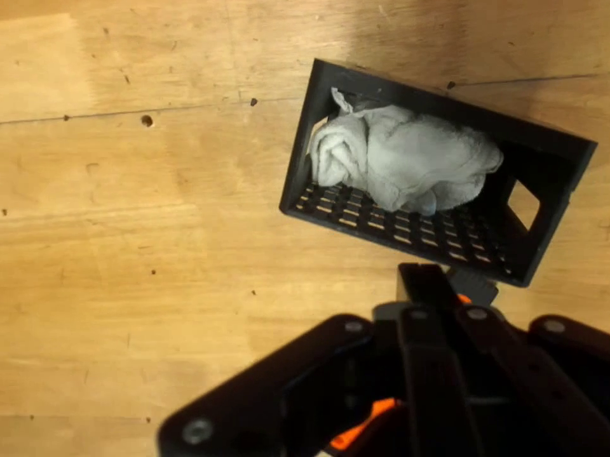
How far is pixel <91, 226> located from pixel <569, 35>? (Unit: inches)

15.9 in.

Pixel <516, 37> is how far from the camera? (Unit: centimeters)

30.8 cm.

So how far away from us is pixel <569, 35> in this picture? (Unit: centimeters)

30.1 cm.

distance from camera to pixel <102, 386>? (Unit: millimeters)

483 mm.

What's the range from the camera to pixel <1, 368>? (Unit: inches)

19.7 in.

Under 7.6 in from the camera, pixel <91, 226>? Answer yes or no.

No.

